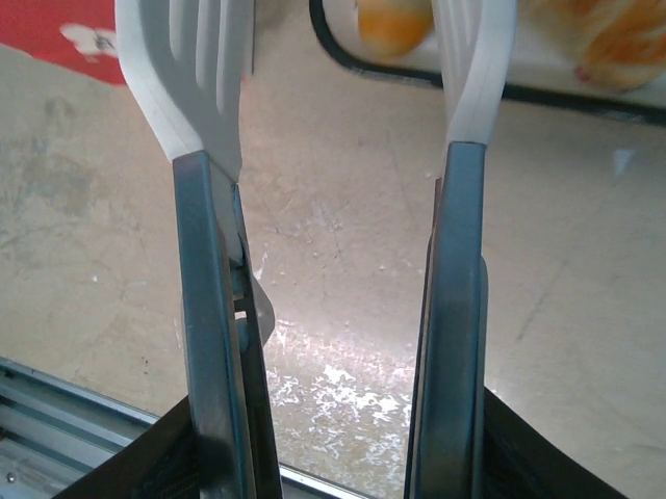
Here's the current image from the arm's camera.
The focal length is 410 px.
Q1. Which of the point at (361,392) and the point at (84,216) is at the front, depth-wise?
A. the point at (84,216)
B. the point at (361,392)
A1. B

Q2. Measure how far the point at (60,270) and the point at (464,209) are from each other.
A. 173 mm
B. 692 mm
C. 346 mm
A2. C

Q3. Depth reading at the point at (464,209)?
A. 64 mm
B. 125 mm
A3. A

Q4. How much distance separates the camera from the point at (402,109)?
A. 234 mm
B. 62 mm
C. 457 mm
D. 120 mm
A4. A

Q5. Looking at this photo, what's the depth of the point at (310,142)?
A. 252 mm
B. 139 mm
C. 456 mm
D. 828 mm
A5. A

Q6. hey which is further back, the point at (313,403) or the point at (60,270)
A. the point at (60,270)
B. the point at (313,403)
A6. A

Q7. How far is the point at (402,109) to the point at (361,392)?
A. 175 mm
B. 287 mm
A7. A

